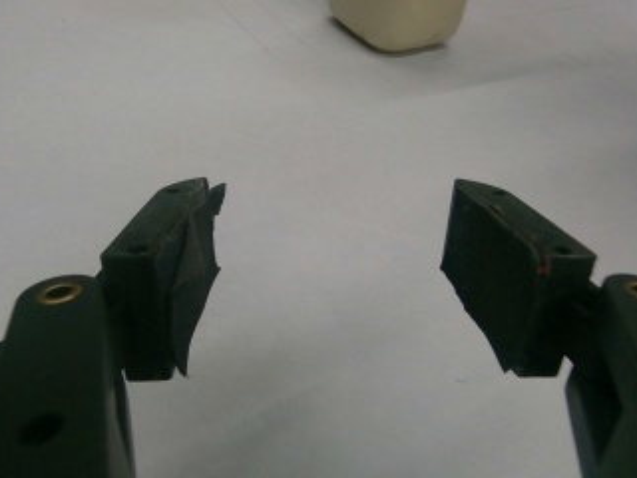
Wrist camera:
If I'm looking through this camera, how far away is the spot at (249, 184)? 19.8 centimeters
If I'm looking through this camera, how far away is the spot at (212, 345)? 14.3 centimeters
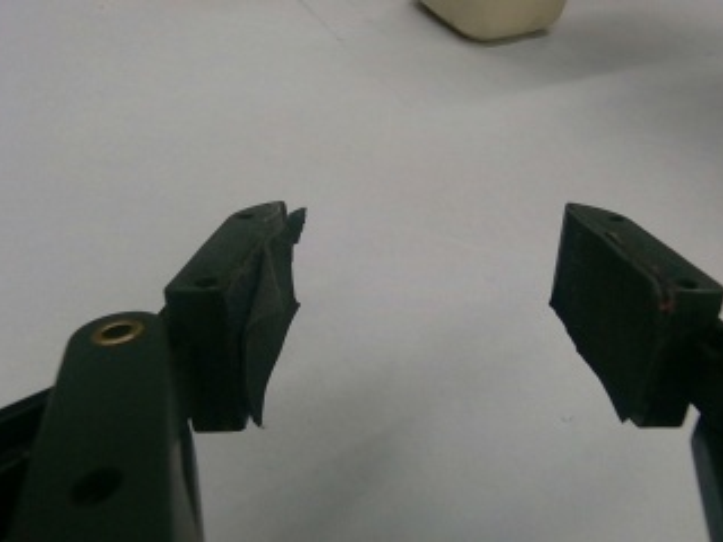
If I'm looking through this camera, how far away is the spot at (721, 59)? 31.5 centimeters
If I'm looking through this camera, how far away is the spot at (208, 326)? 7.7 centimeters
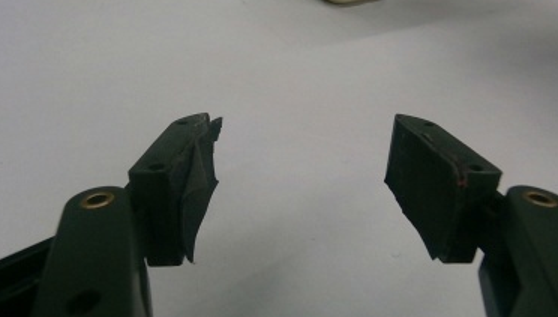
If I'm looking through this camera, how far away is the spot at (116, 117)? 17.8 centimeters
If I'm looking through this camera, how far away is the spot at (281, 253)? 14.0 centimeters
